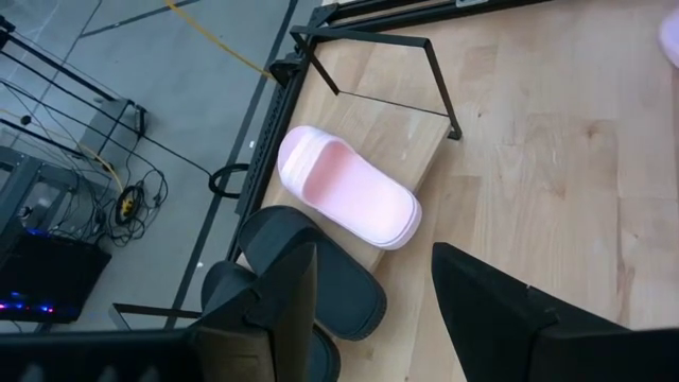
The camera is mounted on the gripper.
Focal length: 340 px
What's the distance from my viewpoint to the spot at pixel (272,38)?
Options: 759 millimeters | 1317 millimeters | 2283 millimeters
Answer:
2283 millimeters
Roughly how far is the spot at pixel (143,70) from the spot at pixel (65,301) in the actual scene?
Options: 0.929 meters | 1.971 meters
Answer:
1.971 meters
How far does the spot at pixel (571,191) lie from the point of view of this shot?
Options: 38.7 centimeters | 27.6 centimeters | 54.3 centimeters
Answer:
38.7 centimeters
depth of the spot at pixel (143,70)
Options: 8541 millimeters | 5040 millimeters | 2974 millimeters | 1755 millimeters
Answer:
2974 millimeters
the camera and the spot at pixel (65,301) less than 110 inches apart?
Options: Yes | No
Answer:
Yes
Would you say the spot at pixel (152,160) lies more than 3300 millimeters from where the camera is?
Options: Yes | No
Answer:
No
